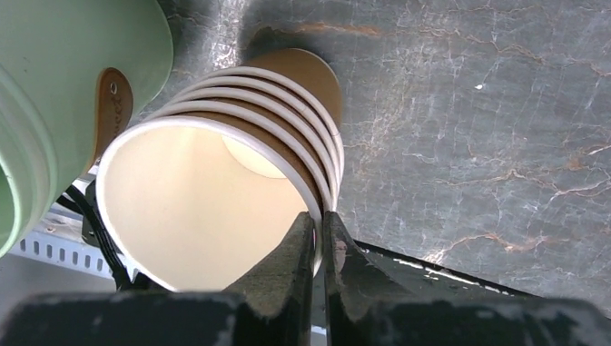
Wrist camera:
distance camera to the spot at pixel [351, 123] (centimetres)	28.2
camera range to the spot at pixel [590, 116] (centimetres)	27.0
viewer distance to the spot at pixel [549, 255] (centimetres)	34.4
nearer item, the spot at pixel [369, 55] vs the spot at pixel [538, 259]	spot at pixel [369, 55]
